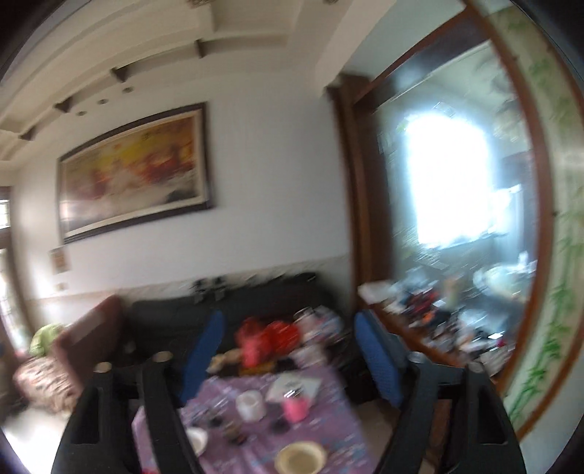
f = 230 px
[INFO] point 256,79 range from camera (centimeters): 164.7
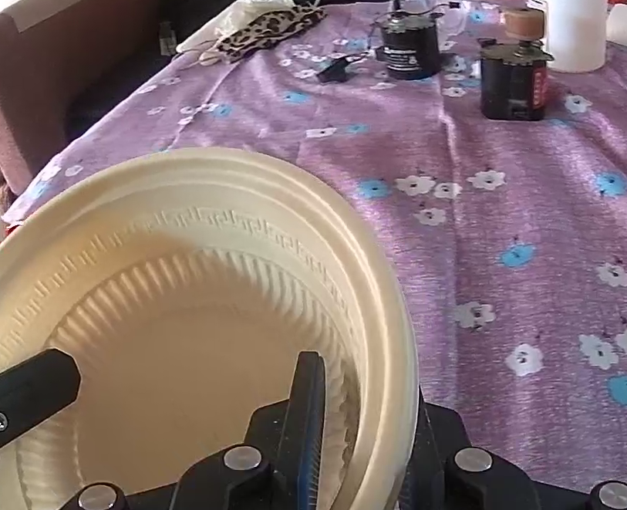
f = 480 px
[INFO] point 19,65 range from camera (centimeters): 111.5
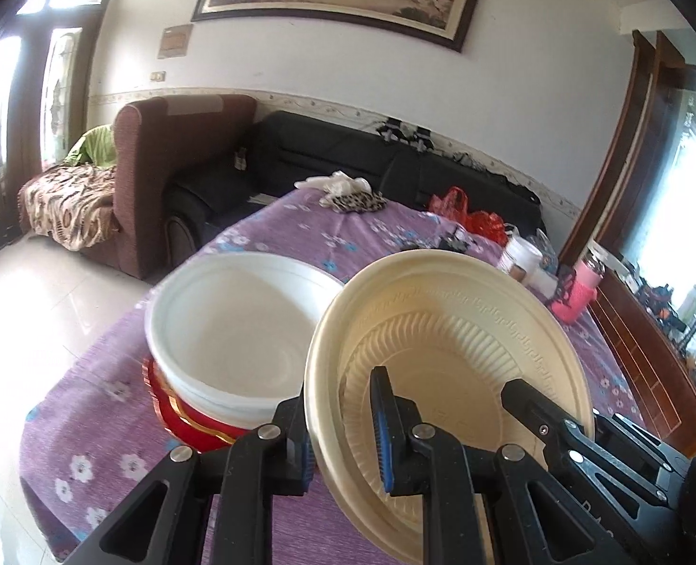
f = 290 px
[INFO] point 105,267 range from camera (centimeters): 126.6
